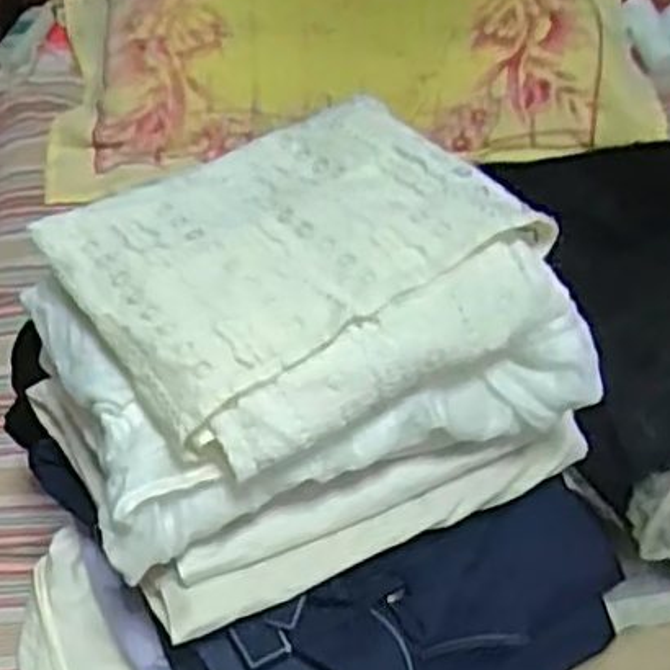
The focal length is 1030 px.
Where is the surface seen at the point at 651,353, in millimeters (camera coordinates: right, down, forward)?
(187, 13, 636)

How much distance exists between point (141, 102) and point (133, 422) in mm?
821

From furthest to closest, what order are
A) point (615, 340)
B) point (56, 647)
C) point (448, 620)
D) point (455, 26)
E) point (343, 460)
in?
point (455, 26) > point (615, 340) > point (56, 647) > point (448, 620) > point (343, 460)

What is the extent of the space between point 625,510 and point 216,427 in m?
0.260

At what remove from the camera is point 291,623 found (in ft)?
1.642

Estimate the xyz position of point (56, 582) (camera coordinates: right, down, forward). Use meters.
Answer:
(-0.171, 0.151, 0.612)

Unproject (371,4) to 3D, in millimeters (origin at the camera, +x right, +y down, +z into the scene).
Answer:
(42, -397, 1318)

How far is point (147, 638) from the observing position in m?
0.542

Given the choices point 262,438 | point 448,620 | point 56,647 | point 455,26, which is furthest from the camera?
point 455,26

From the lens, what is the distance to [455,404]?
0.497m

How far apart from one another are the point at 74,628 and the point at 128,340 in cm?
23.3

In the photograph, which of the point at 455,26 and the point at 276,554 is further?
the point at 455,26

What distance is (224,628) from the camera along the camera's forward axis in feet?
1.624

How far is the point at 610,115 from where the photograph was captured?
1.237 m

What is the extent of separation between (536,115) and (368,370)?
877 millimetres

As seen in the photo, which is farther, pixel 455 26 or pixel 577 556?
pixel 455 26

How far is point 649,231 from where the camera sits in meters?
0.697

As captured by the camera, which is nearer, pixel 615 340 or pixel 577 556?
pixel 577 556

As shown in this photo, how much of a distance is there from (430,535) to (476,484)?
0.118 ft

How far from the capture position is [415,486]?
1.717 feet

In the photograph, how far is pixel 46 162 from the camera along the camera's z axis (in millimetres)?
1224

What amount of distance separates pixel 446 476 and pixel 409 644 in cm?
8.7

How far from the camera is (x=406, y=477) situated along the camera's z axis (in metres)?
0.519
